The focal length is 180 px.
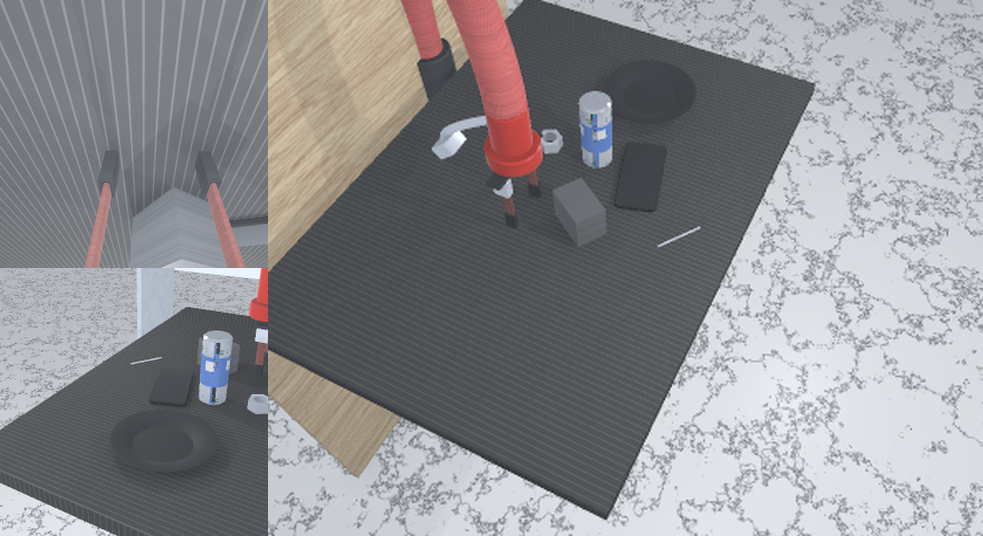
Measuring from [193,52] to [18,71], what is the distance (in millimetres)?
104

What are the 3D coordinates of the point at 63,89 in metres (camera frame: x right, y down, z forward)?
(-0.044, -0.029, 0.119)

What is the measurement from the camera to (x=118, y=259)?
0.325 meters

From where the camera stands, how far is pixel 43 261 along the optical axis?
0.346 metres

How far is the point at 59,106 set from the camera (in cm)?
12.7

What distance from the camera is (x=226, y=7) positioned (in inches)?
3.24

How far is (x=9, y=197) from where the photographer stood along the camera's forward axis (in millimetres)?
208

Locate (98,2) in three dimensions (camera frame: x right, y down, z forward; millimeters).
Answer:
(-16, -63, 88)

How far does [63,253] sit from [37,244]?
0.049m

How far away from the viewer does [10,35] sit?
102 millimetres

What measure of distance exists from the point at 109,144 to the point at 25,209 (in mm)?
152

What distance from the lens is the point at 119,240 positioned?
272 mm

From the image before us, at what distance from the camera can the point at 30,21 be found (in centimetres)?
9.6

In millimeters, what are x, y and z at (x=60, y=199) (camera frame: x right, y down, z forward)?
(-78, 72, 205)

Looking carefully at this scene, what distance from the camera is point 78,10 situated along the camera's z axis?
91 millimetres
